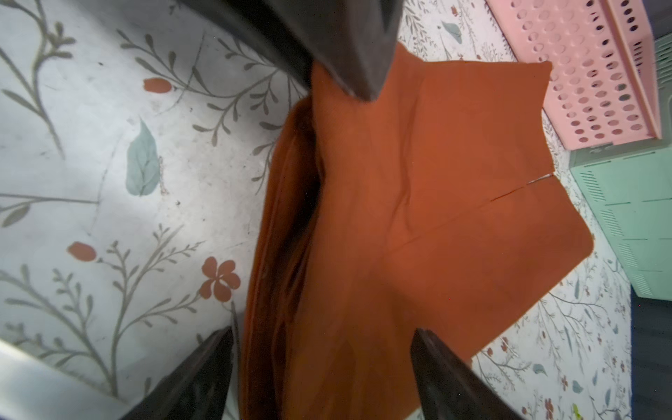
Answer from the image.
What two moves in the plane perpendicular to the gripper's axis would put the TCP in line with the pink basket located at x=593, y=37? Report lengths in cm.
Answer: It's 29.4 centimeters right and 12.8 centimeters up in the gripper's frame.
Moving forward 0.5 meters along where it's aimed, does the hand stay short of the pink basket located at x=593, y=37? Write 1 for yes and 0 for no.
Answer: 0
